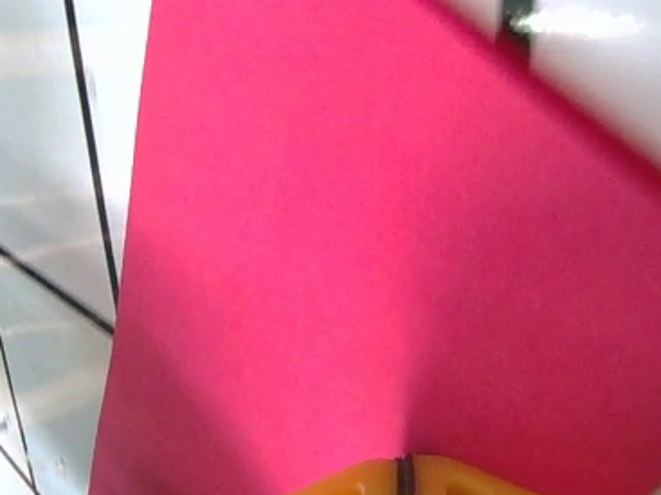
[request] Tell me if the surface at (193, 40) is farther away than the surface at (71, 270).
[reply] No.
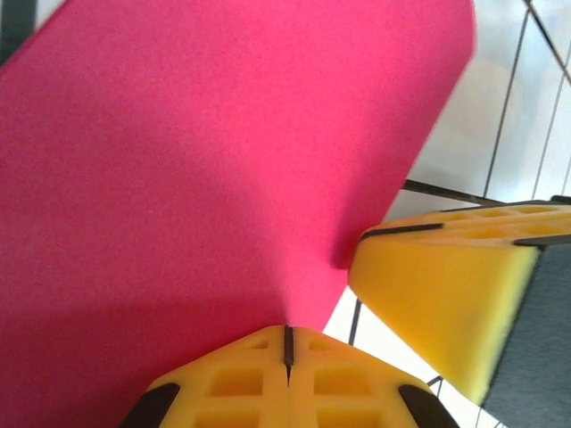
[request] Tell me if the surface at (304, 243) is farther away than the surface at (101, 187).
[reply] Yes.
